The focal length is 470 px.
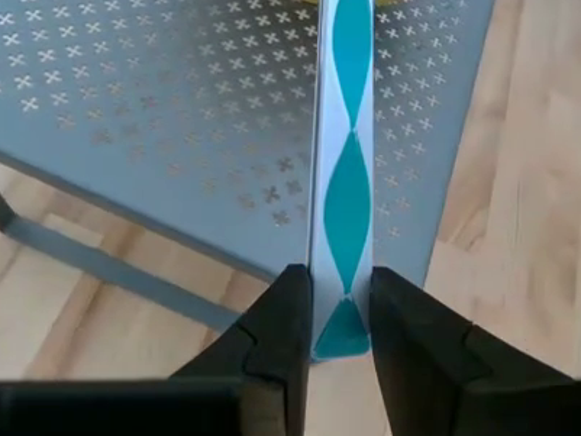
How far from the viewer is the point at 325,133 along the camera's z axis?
102 millimetres

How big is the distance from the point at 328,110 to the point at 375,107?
133 mm

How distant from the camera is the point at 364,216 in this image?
0.104 m

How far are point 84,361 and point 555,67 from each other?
53.3cm

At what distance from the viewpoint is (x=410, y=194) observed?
0.696ft

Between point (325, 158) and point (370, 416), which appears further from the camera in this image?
point (370, 416)

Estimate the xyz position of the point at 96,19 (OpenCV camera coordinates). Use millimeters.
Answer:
(-88, -90, 210)

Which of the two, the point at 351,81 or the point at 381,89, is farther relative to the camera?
the point at 381,89

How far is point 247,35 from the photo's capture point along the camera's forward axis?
0.227 m

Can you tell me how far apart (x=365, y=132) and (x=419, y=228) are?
113mm

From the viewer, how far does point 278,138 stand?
208 mm

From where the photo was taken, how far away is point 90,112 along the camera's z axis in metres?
0.194

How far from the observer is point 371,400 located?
1.073 feet

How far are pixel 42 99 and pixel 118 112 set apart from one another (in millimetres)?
30

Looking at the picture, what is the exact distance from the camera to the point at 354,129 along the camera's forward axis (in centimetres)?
10.3

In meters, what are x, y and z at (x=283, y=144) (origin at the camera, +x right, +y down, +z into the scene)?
(-0.003, -0.033, 0.208)

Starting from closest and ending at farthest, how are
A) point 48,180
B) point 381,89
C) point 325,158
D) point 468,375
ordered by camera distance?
point 468,375 < point 325,158 < point 48,180 < point 381,89

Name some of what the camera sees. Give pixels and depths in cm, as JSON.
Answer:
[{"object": "knife", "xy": [341, 135], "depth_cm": 10.3}]
